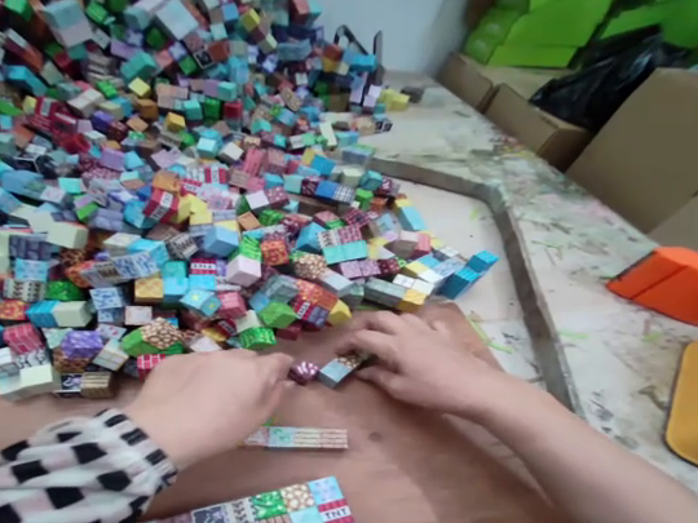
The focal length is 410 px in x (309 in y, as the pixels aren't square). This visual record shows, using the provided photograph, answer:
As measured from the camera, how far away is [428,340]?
0.299 m

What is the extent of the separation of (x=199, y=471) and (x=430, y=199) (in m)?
0.567

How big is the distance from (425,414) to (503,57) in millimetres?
1088

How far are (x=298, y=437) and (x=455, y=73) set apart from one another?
1158 millimetres

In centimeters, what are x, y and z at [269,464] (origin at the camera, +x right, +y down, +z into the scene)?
(-5.8, 20.0, 26.7)

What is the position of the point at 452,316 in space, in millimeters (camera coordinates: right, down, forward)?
(111, 81, 456)

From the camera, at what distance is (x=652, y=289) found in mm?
525

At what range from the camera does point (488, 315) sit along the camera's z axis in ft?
1.533

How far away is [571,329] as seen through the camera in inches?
18.92

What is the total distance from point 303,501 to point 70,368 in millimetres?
217

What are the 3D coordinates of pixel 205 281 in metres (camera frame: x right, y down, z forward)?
(-0.116, 0.021, 0.327)

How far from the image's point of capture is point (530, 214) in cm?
68.6

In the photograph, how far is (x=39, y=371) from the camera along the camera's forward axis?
25.8 centimetres

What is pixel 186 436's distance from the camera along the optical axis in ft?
0.619

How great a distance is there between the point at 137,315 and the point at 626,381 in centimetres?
47.3

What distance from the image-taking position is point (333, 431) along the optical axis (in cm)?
28.3

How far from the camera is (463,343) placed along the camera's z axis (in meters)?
0.418

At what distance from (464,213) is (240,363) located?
50.2cm
